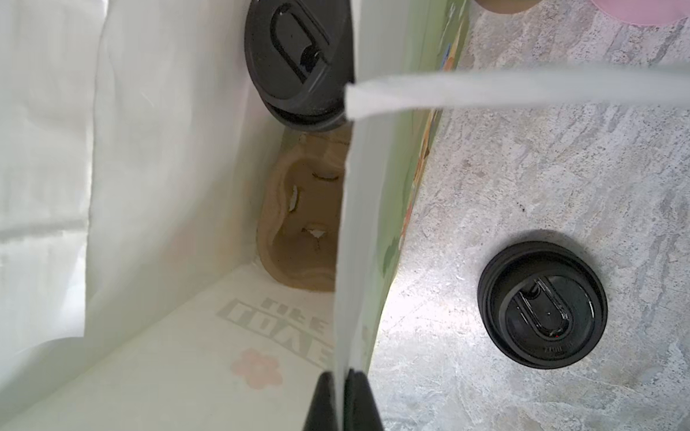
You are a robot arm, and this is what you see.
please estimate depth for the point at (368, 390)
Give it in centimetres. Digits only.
9.4
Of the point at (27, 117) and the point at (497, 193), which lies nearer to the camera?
point at (27, 117)
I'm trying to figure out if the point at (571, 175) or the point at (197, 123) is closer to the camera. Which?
point at (197, 123)
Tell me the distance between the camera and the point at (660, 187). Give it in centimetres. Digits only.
28.9
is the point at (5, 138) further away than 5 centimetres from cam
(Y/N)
Y.
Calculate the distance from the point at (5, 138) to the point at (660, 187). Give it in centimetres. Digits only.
37.6
